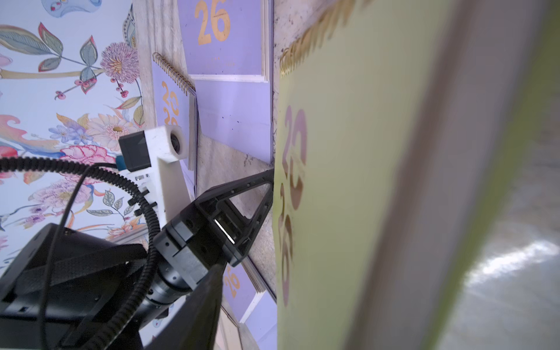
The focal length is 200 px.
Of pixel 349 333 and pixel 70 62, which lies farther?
pixel 70 62

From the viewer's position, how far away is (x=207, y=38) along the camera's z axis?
206 mm

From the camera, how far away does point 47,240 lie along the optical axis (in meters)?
0.145

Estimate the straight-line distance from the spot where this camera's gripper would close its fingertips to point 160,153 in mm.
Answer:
144

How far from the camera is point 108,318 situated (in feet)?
0.520

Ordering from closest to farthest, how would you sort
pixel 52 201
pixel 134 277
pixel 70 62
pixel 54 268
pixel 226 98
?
1. pixel 54 268
2. pixel 134 277
3. pixel 226 98
4. pixel 70 62
5. pixel 52 201

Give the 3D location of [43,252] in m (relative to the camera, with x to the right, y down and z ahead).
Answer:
(-0.164, 0.056, 0.139)

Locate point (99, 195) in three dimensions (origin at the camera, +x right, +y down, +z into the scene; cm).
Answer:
(-59.2, 8.8, 66.4)

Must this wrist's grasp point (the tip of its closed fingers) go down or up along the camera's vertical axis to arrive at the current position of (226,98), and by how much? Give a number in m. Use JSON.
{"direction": "up", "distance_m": 0.125}

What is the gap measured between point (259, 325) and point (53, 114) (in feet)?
2.014

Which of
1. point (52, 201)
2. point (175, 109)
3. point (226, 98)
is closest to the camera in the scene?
point (226, 98)

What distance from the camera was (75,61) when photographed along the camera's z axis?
0.416m

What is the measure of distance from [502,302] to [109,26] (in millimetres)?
656

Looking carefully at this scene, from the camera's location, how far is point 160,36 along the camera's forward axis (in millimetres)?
331

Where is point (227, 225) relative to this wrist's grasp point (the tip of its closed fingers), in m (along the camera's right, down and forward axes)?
(-0.043, -0.001, 0.085)

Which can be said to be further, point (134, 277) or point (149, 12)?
point (149, 12)

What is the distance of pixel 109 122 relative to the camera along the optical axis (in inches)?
21.02

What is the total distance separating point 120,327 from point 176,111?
0.277 metres

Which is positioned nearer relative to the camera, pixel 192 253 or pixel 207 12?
pixel 192 253

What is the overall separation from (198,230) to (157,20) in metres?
0.345

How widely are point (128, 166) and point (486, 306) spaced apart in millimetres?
263

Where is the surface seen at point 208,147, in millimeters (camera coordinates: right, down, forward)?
(-101, -30, 305)

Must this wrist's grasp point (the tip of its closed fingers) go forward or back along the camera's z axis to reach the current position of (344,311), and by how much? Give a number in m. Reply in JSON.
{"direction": "back", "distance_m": 0.020}

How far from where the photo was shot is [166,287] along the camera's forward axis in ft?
0.564

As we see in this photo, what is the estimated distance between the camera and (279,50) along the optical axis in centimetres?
16.1

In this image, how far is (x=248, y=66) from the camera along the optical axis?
17.2cm

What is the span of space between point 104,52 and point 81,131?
20.7 cm
